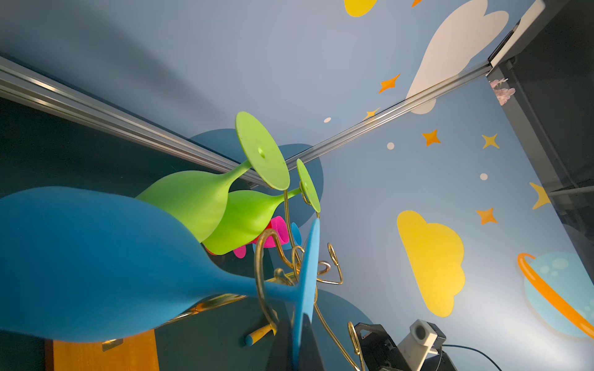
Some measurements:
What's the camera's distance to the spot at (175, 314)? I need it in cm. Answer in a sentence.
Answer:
The z-distance from the camera to the spot at (175, 314) is 10.5cm.
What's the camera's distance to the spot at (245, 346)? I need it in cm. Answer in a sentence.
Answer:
The z-distance from the camera to the spot at (245, 346) is 55.2cm.
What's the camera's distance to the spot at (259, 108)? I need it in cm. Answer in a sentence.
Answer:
The z-distance from the camera to the spot at (259, 108) is 50.9cm.
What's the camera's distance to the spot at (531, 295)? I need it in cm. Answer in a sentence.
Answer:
The z-distance from the camera to the spot at (531, 295) is 64.2cm.
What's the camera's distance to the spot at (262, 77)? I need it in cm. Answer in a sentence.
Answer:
The z-distance from the camera to the spot at (262, 77) is 41.8cm.
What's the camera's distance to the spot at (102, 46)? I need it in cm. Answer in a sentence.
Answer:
The z-distance from the camera to the spot at (102, 46) is 27.8cm.
